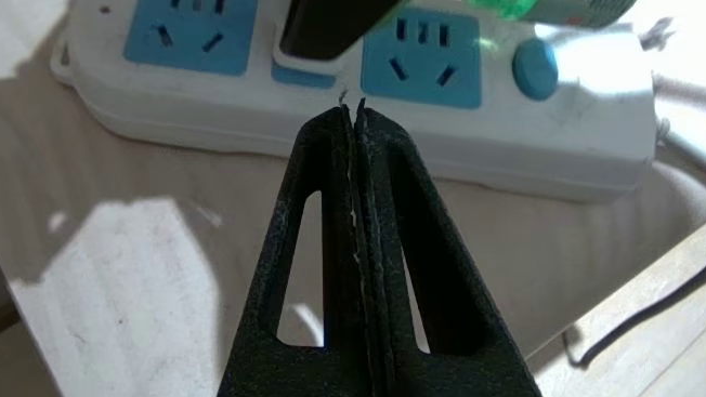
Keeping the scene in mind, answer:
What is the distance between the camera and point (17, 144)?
23.0 centimetres

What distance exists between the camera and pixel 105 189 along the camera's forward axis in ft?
0.740

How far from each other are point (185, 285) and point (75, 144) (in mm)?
62

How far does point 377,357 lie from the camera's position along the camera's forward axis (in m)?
0.082

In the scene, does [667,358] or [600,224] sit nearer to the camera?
[600,224]

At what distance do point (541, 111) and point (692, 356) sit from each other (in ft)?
3.278

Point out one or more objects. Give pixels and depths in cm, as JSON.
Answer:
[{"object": "power strip", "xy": [201, 103], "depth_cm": 19.7}, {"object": "low pale table", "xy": [104, 277], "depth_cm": 21.4}]

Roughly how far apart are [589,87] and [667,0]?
11.1 cm

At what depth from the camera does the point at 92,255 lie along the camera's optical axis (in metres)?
0.216

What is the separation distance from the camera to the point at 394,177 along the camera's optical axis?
11.5 cm

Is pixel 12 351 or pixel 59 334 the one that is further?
pixel 12 351

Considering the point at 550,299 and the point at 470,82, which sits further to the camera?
the point at 550,299

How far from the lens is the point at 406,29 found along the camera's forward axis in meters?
0.207

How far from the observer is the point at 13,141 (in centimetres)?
23.1

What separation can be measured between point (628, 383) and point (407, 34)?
0.962m

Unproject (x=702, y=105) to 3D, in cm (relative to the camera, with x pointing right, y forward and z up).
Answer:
(12.7, 27.2, 3.5)

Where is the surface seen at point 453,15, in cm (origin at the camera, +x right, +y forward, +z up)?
(2.9, 20.9, 5.3)

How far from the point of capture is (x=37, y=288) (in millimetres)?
211
